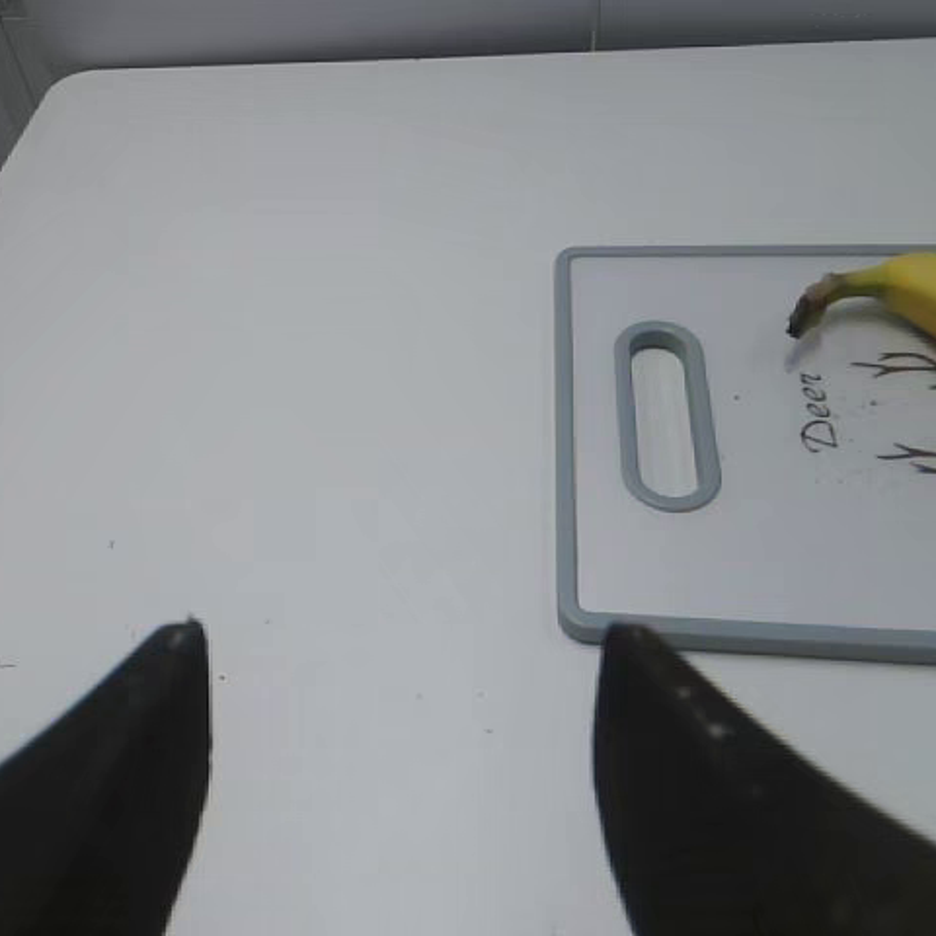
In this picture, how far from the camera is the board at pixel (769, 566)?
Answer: I'd say 37.6 centimeters.
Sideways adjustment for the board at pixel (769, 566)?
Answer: Around 14.7 centimeters right.
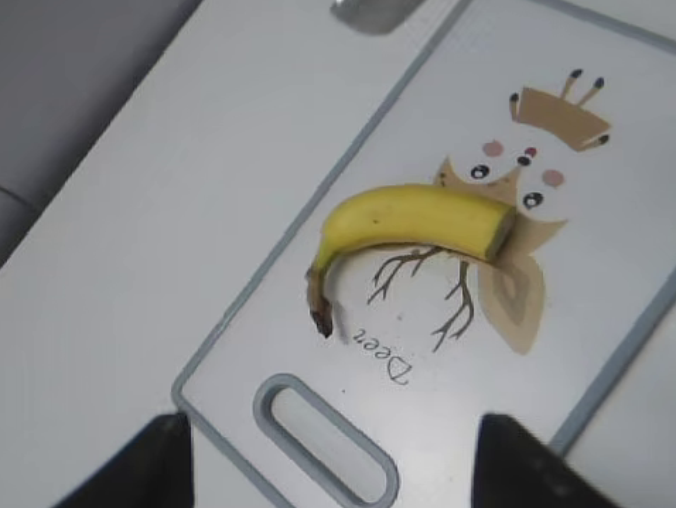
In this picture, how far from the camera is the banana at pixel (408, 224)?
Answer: I'd say 41.1 centimeters.
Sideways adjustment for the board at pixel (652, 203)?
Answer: Around 18.3 centimeters right.
